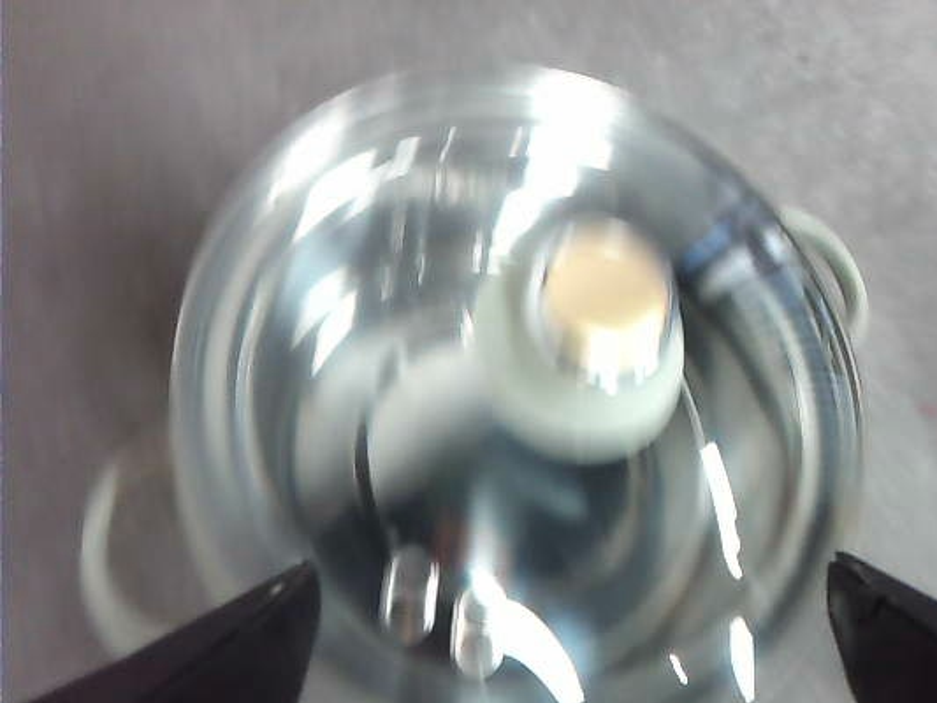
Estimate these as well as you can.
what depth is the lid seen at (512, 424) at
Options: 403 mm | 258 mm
258 mm

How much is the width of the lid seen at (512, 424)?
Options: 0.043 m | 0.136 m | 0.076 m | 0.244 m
0.244 m

